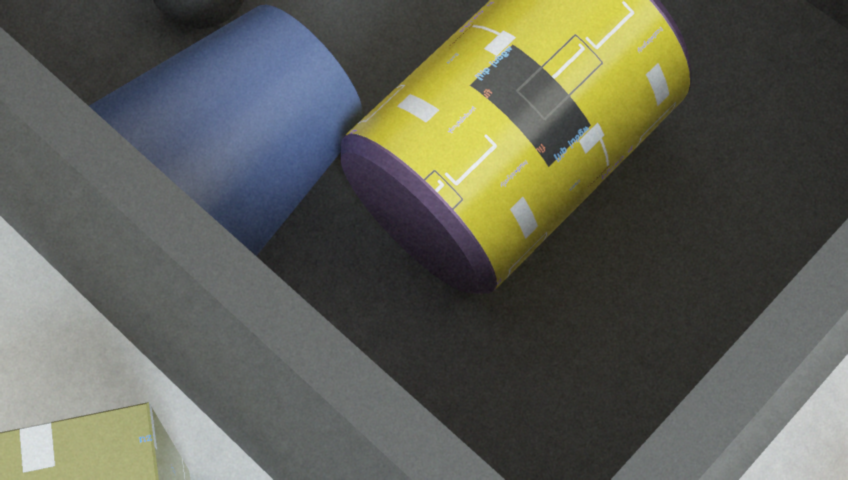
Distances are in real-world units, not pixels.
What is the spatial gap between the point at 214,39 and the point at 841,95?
0.24m

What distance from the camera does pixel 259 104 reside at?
0.45 m

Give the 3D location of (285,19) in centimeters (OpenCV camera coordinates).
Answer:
(-4.8, -7.6, 46.8)

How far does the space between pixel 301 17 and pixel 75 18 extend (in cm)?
9.2

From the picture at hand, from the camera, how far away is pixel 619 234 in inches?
19.94

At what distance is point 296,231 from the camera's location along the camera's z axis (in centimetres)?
50.9

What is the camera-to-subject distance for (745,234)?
0.51m

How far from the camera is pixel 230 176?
0.44 metres

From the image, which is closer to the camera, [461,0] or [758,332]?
[758,332]

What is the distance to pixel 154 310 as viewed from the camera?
1.304 ft

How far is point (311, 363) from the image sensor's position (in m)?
0.31

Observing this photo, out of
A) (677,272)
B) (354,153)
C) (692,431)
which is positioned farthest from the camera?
(677,272)

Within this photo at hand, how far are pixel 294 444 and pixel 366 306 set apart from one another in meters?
0.12

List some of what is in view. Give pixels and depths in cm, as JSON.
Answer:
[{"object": "can", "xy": [513, 129], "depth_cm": 44.2}]

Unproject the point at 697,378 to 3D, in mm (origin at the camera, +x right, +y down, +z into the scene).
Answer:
(97, 49, 481)

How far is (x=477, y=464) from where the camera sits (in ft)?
0.97

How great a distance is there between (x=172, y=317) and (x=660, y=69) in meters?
0.19

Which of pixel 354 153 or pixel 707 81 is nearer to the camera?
pixel 354 153
